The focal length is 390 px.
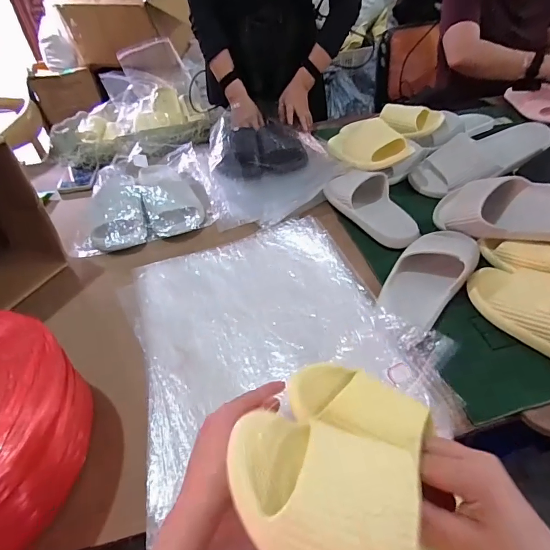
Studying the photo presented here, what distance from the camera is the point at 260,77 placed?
3.783ft

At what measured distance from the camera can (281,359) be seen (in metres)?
0.52

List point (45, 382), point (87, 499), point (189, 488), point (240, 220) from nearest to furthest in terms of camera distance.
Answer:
1. point (189, 488)
2. point (45, 382)
3. point (87, 499)
4. point (240, 220)

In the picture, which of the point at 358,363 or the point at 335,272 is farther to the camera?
the point at 335,272

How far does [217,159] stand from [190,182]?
0.10 meters

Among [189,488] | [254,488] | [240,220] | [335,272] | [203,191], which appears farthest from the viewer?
[203,191]

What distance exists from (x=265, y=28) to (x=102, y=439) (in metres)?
1.09

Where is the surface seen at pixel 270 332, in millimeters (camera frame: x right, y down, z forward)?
(-7, 82, 557)

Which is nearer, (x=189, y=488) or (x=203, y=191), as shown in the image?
(x=189, y=488)

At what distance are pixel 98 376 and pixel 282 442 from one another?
1.130ft

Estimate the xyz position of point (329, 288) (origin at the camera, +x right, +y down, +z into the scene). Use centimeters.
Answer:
(8.5, 2.1, 60.2)

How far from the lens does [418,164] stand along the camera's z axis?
2.955 ft

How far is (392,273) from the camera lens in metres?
0.64

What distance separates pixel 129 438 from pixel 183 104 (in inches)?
43.95

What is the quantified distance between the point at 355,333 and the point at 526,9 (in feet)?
4.77

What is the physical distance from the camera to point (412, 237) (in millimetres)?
693

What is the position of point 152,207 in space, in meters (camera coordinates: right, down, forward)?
(-0.248, -0.137, 0.789)

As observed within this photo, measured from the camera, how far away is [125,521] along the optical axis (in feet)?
1.44

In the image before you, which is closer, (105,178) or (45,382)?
(45,382)

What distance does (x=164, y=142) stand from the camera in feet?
3.43

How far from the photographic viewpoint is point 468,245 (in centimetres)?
63.5

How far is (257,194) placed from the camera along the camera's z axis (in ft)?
2.92

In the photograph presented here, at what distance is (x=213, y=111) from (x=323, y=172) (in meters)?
0.54
